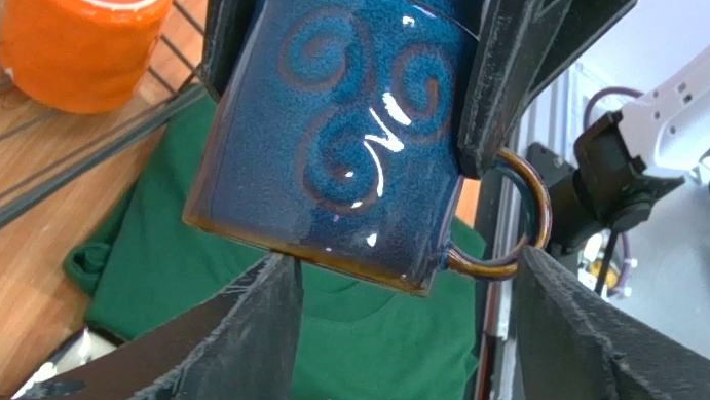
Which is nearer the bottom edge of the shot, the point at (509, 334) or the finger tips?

the point at (509, 334)

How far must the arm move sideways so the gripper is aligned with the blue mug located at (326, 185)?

left: 17 mm

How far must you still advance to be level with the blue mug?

7 mm

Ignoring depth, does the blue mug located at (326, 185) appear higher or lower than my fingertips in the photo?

higher

